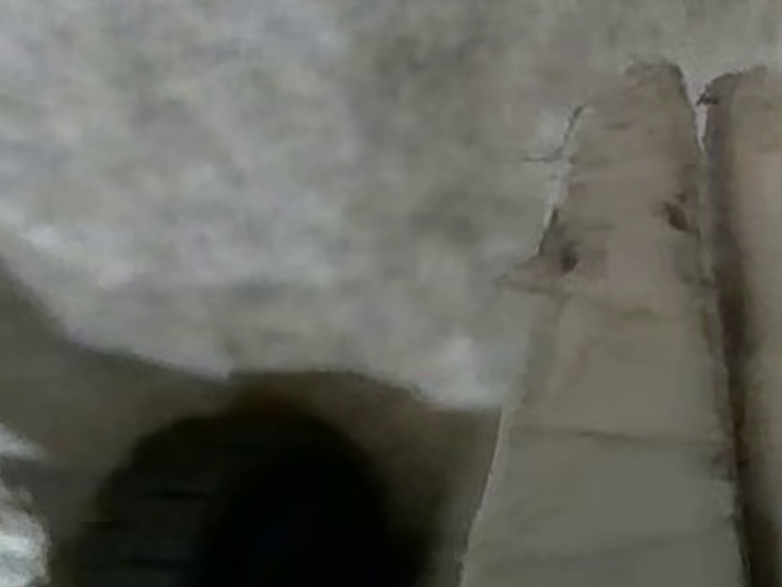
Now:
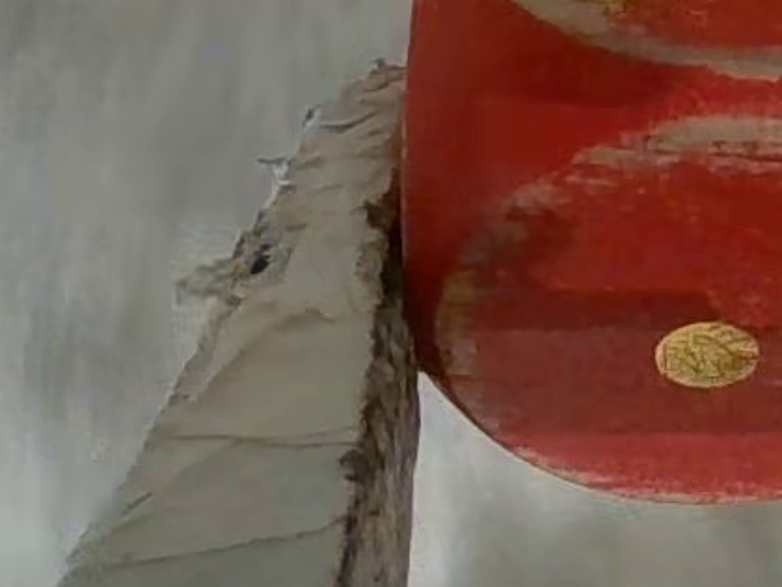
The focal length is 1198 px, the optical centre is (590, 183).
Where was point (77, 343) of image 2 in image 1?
[421, 35]
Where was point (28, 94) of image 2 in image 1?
out of view
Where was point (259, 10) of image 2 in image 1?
out of view
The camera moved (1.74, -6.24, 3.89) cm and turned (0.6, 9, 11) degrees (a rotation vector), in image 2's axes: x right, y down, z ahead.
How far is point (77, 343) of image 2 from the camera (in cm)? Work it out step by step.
In image 1: (421, 35)
Lens distortion: small
Corrected for the turn = (421, 35) rotated by (-0.6, -9, -11) degrees = (199, 97)
Parallax in y = 97 - 343 = -246 px
Pixels from centre = 97 - 183 = -86 px
Depth = (focal length * move down - pixels from centre * move ahead) / parallax = (1198 * (-6.24) - (-86) * 3.89) / (-246) = (-7475.52 - (-334.54)) / (-246) = -7140.98 / (-246) = 29.0 cm
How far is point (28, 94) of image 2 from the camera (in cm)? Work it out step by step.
In image 1: out of view, so can't triangulate
Estimated depth ~ 23.9 cm
